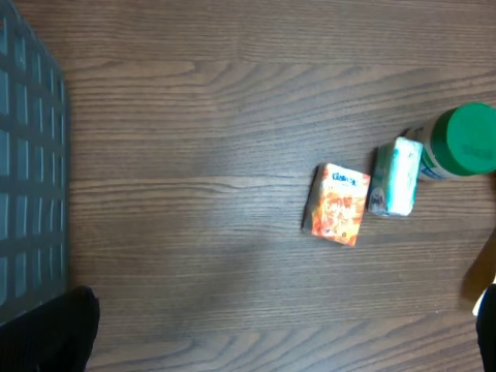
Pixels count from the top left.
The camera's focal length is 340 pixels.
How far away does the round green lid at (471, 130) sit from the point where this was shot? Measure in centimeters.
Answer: ~30 centimeters.
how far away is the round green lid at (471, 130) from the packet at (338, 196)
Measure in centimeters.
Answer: ~13 centimeters.
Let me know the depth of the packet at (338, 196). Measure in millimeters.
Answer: ~336 millimeters.
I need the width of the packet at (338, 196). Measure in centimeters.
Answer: ~6 centimeters.
